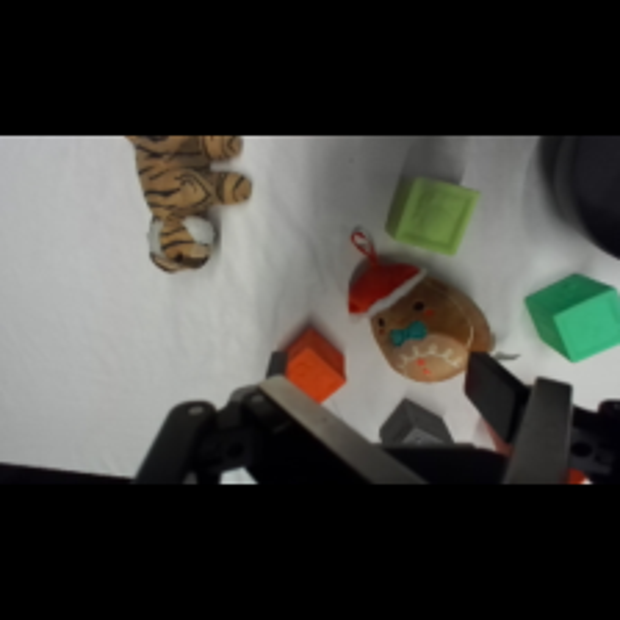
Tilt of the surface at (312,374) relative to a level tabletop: 1°
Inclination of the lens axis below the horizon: 71°
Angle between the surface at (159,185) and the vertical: 70°
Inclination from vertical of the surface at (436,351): 73°
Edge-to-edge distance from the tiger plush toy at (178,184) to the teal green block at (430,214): 13.1 cm
